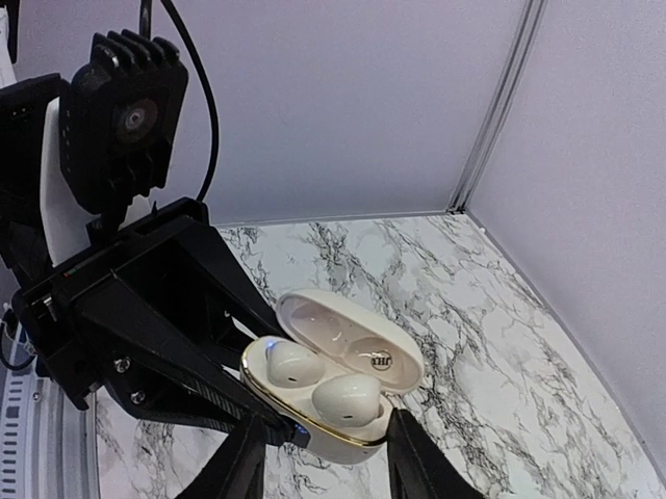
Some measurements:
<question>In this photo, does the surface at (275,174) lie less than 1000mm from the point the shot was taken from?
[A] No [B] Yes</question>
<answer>[B]</answer>
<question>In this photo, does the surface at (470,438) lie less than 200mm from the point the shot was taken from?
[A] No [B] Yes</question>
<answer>[A]</answer>
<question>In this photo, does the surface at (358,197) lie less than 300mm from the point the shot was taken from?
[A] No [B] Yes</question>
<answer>[A]</answer>
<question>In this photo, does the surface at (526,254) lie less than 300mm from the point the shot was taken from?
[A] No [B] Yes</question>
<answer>[A]</answer>
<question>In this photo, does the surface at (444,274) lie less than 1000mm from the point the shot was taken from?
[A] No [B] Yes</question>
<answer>[B]</answer>
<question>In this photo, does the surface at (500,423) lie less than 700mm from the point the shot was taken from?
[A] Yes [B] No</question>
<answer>[A]</answer>
